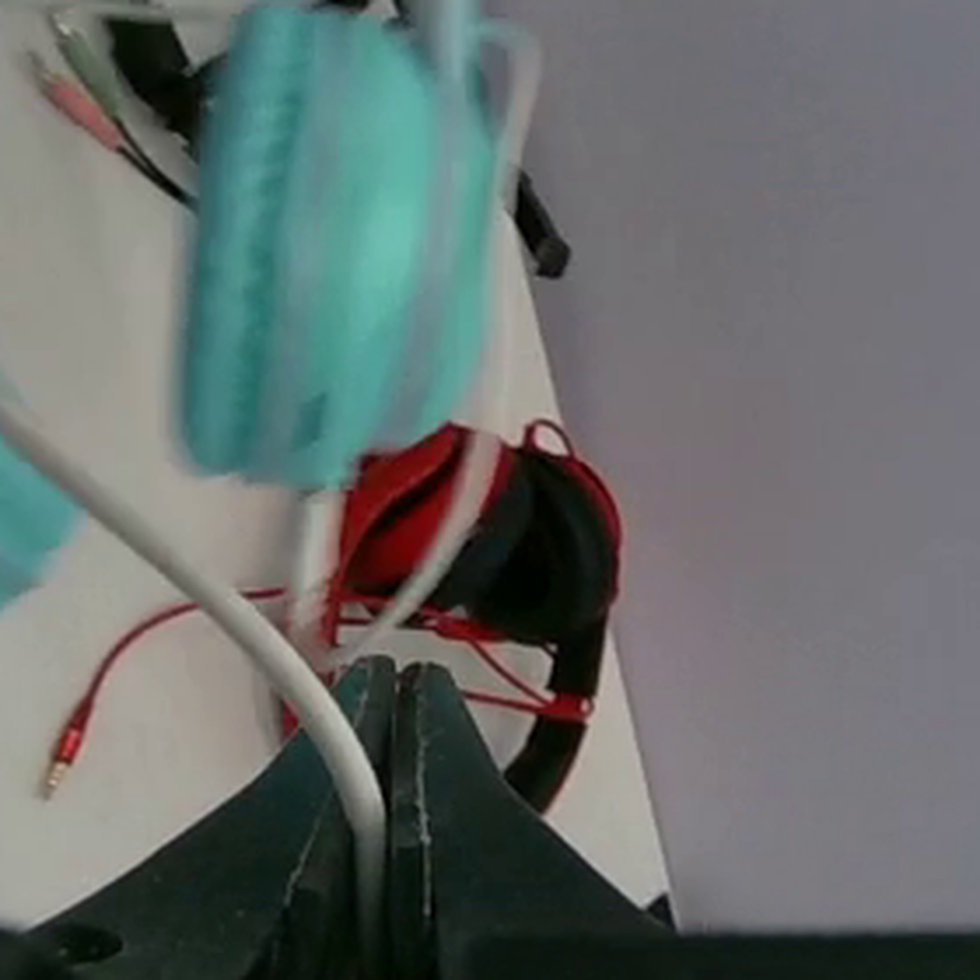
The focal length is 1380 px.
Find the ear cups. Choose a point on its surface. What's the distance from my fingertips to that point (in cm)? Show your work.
Where the fingertips would meet: pixel (394, 691), depth ~ 14.9 cm
Ear cups: pixel (334, 236), depth ~ 23.0 cm
Forward = object depth - fingertip depth = 23.0 - 14.9 = 8.1 cm
Right of the fingertips ~ -1.4 cm
Down from the fingertips ~ -6.7 cm
Straight-line distance = sqrt(forward**2 + right**2 + down**2) = sqrt(8.1**2 + (-1.4)**2 + (-6.7)**2) = 10.6 cm
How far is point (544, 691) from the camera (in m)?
0.659
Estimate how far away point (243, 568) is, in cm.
55.4
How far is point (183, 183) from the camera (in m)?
0.552
